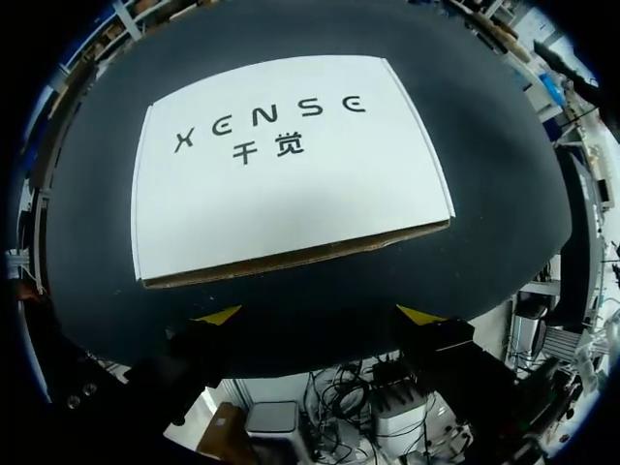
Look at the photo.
> depth of the flat white box seen at (292, 165)
Report lengths in centimetres. Answer in a sentence.
The distance from the camera to the flat white box seen at (292, 165) comes out to 9.8 centimetres.
> How far back from the lens is point (426, 218)? Report lengths in centimetres. Tell me briefly.
Measured from the camera, point (426, 218) is 10.1 centimetres away.
> How far are the flat white box seen at (292, 165) and point (426, 218) from each other? Report lengths in centimetres. Answer in a sentence.
Point (426, 218) lies at a distance from the flat white box seen at (292, 165) of about 7.8 centimetres.
